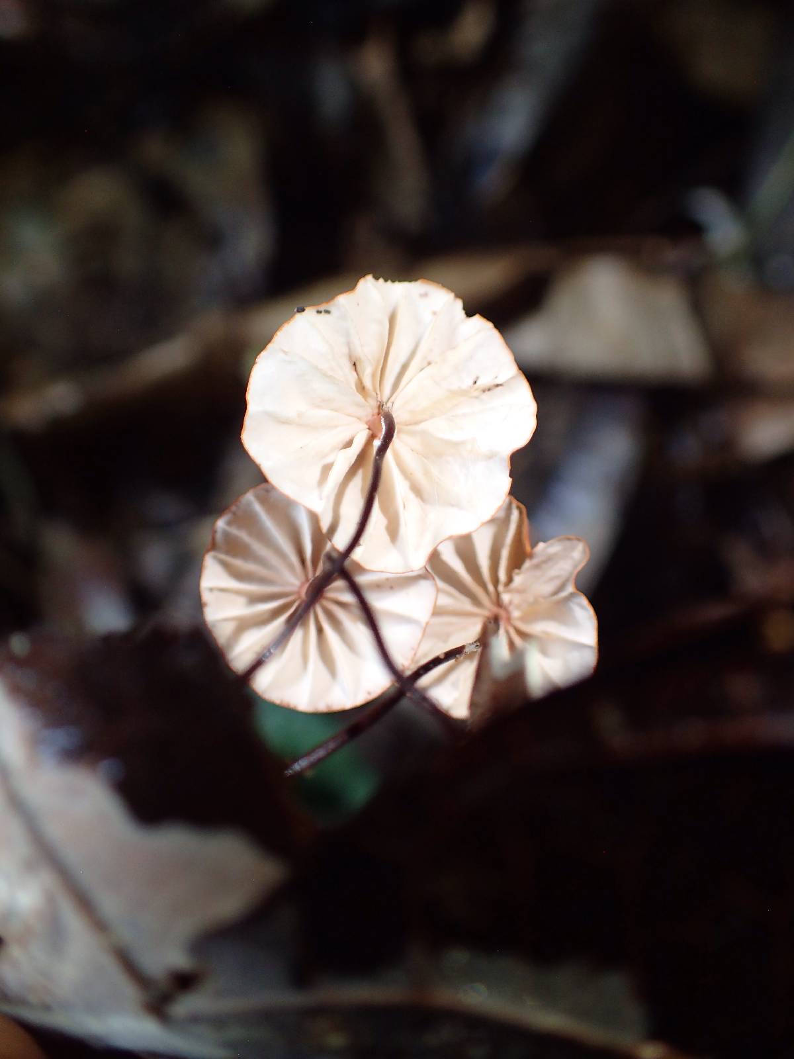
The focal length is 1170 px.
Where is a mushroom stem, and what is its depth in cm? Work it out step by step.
Position in the image: (337, 558)
Endpoints: (246, 683), (394, 423)
Size in pixels = sqrt((394 - 246)**2 + (683 - 423)**2) = 299 px
Physical size ~ 1.4 cm
Depth = focal length * physical size / size in pixels = 1170 * 1.4 / 299 = 5.5 cm
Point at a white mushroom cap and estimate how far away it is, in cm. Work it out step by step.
Position in the image: (423, 400)
Endpoints: (270, 344), (507, 488)
Size in pixels = sqrt((507 - 270)**2 + (488 - 344)**2) = 277 px
Physical size ~ 1.3 cm
Depth = focal length * physical size / size in pixels = 1170 * 1.3 / 277 = 5.5 cm
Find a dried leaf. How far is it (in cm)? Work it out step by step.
Position in the image: (613, 326)
Endpoints: (509, 328), (702, 335)
Size in pixels = sqrt((702 - 509)**2 + (335 - 328)**2) = 193 px
Physical size ~ 1.9 cm
Depth = focal length * physical size / size in pixels = 1170 * 1.9 / 193 = 11.5 cm
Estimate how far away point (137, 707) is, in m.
0.07
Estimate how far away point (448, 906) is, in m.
0.06
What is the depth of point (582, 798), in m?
0.07
